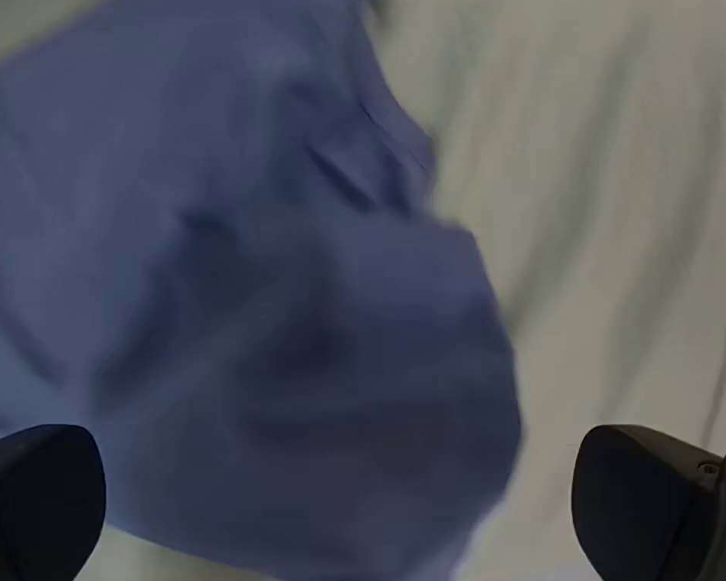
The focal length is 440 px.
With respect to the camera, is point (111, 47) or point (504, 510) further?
point (111, 47)

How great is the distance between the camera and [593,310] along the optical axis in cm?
16.5

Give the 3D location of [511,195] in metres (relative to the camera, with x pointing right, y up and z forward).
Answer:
(0.068, 0.041, 0.186)

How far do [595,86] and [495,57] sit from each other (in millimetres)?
59

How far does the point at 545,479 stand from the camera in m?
0.149

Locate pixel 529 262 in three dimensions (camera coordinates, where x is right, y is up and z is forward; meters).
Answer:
(0.070, 0.010, 0.174)

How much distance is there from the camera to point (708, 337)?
153mm

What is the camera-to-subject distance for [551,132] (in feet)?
0.636

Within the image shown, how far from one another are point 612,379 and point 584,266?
49 millimetres

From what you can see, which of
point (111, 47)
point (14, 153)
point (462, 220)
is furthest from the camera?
point (111, 47)

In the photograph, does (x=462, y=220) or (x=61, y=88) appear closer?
(x=462, y=220)

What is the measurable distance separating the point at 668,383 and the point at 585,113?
0.451 ft

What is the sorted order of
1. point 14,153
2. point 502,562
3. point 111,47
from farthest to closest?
point 111,47
point 14,153
point 502,562

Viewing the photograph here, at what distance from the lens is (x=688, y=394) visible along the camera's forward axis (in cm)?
14.8

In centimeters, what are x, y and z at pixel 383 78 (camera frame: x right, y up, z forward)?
(1.2, 11.5, 21.7)

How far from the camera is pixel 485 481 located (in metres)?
0.149

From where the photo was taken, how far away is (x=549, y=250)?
175mm

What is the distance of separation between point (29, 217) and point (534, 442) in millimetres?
283

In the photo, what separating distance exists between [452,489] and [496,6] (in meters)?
0.269

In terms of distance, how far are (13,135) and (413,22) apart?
287mm

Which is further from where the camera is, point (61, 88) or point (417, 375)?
point (61, 88)

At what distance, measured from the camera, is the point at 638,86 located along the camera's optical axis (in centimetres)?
19.7

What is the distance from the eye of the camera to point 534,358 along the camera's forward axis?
6.39 inches
